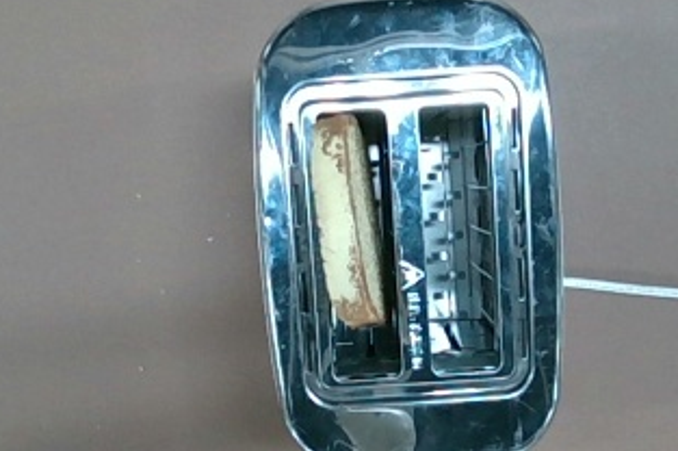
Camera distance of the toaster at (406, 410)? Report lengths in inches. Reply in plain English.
The distance between the lens and the toaster at (406, 410) is 17.3 in.

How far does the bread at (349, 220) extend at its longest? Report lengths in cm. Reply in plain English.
Along its longest axis, the bread at (349, 220) measures 10.7 cm.

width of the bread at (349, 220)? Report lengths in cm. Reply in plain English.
From the image, the width of the bread at (349, 220) is estimated at 2.9 cm.

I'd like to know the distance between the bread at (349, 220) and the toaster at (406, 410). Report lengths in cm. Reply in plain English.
The estimated distance from the toaster at (406, 410) to the bread at (349, 220) is 10.6 cm.

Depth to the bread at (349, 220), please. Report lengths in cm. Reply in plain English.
The bread at (349, 220) has a depth from the camera of 40.8 cm.

